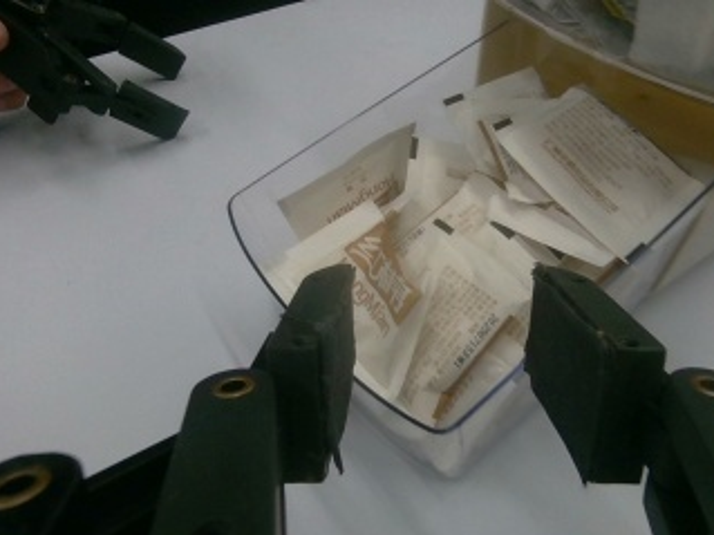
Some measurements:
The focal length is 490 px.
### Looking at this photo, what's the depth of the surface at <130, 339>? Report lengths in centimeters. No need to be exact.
About 22 centimeters

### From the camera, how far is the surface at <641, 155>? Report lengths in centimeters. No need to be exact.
About 17 centimeters

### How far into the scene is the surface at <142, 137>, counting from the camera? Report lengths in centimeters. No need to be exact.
About 33 centimeters

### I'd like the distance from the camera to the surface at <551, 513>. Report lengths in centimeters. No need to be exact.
About 16 centimeters

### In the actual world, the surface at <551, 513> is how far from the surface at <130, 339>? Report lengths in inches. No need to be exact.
About 7 inches

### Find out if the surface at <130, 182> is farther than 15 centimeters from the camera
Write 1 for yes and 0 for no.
1

